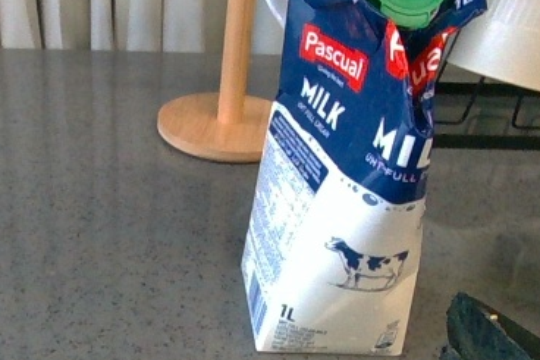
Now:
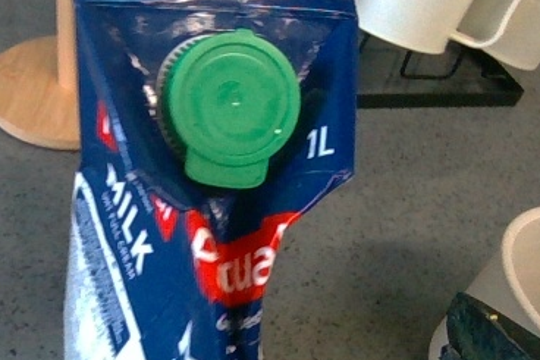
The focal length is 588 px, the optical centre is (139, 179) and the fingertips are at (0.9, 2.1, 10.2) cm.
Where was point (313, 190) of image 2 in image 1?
[462, 17]
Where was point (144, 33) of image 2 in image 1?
out of view
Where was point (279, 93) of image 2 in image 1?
out of view
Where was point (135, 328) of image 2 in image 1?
[333, 164]
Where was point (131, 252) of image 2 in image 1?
[326, 121]
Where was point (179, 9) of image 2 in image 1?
out of view
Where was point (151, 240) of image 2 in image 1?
[343, 102]
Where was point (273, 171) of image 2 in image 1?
[434, 19]
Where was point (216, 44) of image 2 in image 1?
out of view
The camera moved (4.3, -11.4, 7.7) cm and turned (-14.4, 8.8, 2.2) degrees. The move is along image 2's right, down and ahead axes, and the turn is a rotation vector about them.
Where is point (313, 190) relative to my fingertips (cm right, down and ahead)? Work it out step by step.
Same point in image 1: (462, 17)
Lens distortion: small
With the camera's turn undone = (462, 17) rotated by (14.4, -8.8, -2.2) degrees = (370, -151)
Parallax in y = -151 - 190 = -341 px
Pixels from centre = -151 - 179 = -330 px
Depth = (focal length * move down - pixels from centre * move ahead) / parallax = (588 * (-11.4) - (-330) * 7.7) / (-341) = (-6703.2 - (-2541)) / (-341) = -4162.2 / (-341) = 12.2 cm
Right of the camera = (x - centre x) * depth / focal length = (313 - 139) * 12.2 / 588 = 3.6 cm
Down from the camera = (y - centre y) * depth / focal length = (190 - 179) * 12.2 / 588 = 0.2 cm
From the fingertips = (right, down, depth) - fingertips = (3.6, 0.2, 12.2) - (0.9, 2.1, 10.2) = (2.7, -1.9, 2.0) cm
Is that point where the fingertips would close? no
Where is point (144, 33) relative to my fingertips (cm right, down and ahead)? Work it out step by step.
Same point in image 1: out of view, so can't triangulate
Depth ≈ 12.9 cm
Right of the camera = (x - centre x) * depth / focal length = (144 - 139) * 12.9 / 588 = 0.1 cm
Down from the camera = (y - centre y) * depth / focal length = (33 - 179) * 12.9 / 588 = -3.2 cm
From the fingertips = (right, down, depth) - fingertips = (0.1, -3.2, 12.9) - (0.9, 2.1, 10.2) = (-0.8, -5.3, 2.7) cm
Is that point where the fingertips would close? no
